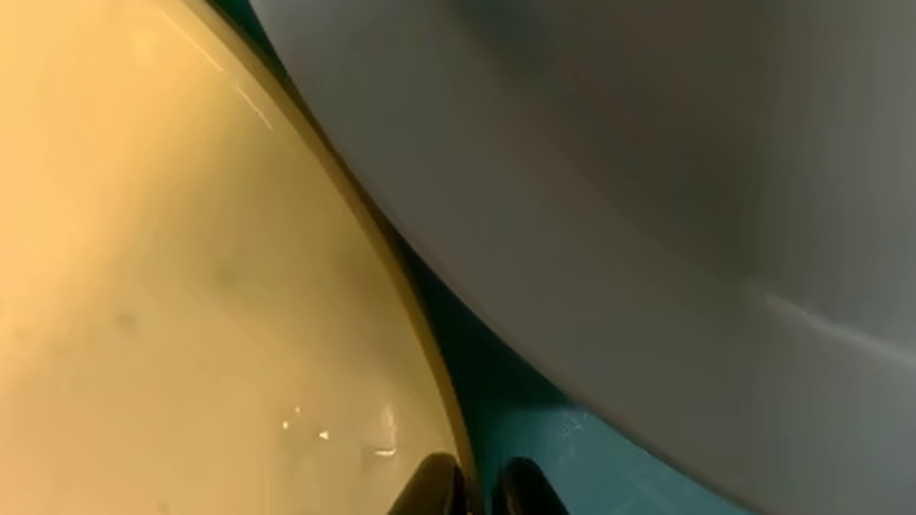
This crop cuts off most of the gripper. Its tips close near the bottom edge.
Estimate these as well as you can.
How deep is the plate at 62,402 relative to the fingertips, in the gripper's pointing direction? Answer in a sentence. Along the gripper's pointing direction, the plate at 62,402 lies ahead of the fingertips by 2.6 centimetres.
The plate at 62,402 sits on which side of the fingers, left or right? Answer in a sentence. The side of the gripper that the plate at 62,402 is on is the left.
